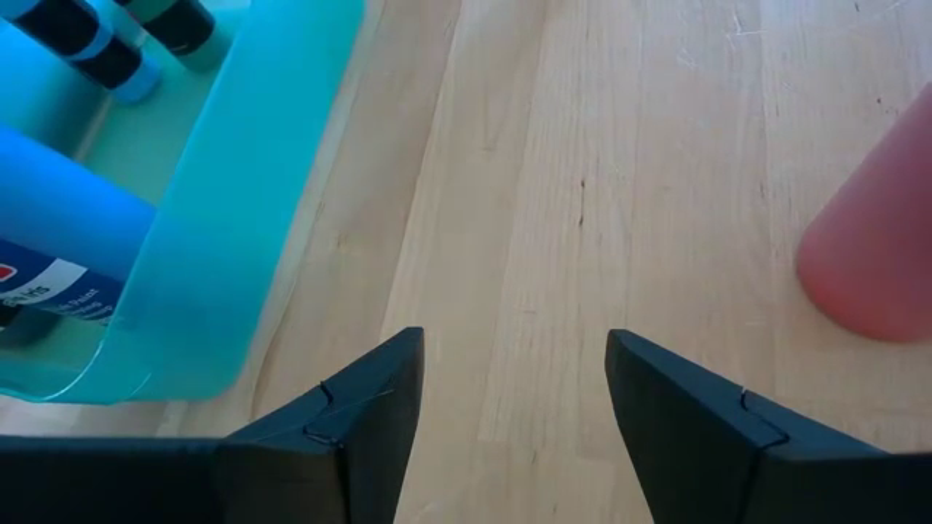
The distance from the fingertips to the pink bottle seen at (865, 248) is 9.9 centimetres.
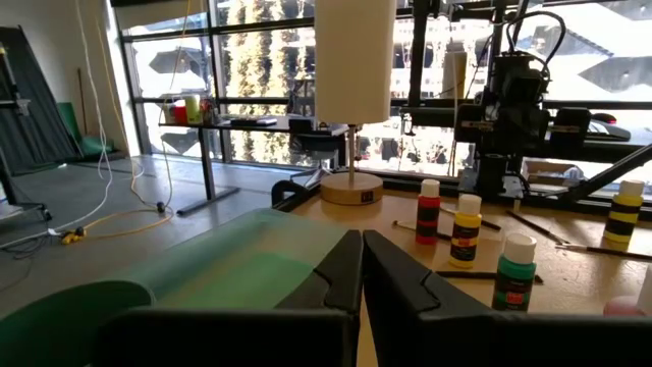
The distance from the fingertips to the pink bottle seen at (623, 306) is 15.9 centimetres.
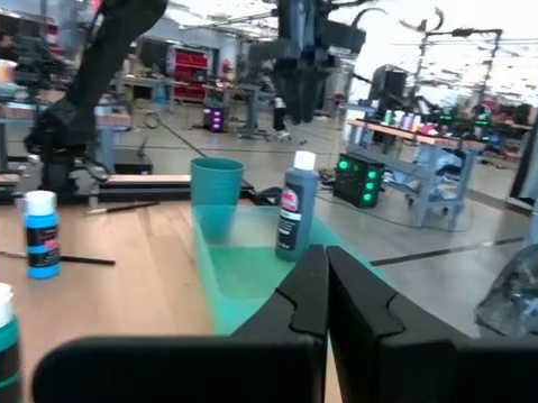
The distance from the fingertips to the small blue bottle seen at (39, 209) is 41.5 centimetres.
